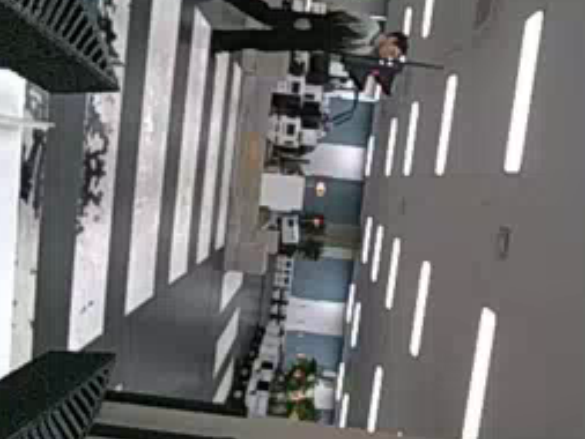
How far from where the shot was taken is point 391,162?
10.307 m

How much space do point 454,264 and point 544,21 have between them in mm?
2554

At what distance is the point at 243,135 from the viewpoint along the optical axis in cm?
694.3

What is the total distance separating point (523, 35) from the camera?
424.0cm

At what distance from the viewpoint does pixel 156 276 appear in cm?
377.4

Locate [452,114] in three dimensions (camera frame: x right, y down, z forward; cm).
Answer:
(198.9, -131.5, 624.3)

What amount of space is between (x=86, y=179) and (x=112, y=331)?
1.058 metres

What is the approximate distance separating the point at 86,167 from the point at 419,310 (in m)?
5.060

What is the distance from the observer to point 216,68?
16.009 feet

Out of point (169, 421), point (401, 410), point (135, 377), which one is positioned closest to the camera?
point (169, 421)

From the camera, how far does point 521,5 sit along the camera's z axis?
4372mm

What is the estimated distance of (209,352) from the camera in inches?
252.63

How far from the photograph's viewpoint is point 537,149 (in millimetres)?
3680

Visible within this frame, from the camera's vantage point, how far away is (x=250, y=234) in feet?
24.677

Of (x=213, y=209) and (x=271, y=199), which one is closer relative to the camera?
(x=213, y=209)

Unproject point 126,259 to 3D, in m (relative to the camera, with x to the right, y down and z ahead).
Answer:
(-1.035, 0.252, 3.121)

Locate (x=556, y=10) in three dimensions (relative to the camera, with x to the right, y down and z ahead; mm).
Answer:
(1945, -1548, 3667)

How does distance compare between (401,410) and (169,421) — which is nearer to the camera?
(169,421)

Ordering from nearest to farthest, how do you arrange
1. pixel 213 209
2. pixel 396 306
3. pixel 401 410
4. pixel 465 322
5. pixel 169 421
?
pixel 169 421 < pixel 465 322 < pixel 213 209 < pixel 401 410 < pixel 396 306

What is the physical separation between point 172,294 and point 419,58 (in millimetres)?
6482

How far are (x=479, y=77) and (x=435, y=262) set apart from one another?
2.203 meters

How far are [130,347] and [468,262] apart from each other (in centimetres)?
325.3

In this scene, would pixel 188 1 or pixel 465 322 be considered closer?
pixel 188 1
